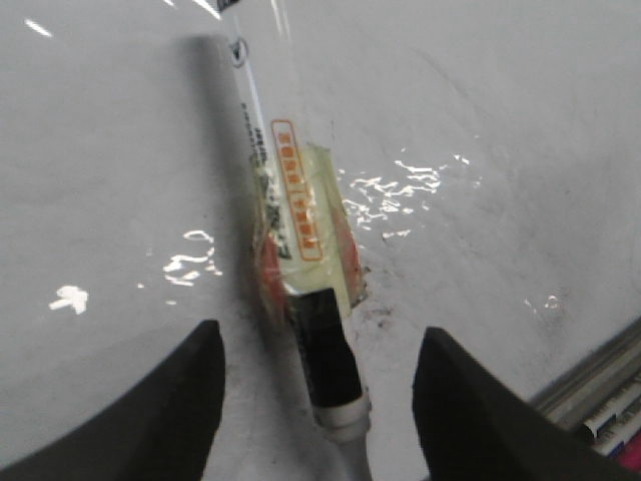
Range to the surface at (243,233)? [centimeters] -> Estimated at 13.9 cm.
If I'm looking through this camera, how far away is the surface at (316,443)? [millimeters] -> Looks like 147 mm.
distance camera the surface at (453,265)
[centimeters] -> It's 18.2 cm away.
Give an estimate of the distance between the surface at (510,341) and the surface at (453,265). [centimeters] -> Just about 4.2 cm.
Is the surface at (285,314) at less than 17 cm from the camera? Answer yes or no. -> yes
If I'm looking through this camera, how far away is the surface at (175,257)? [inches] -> Depth: 5.1 in.
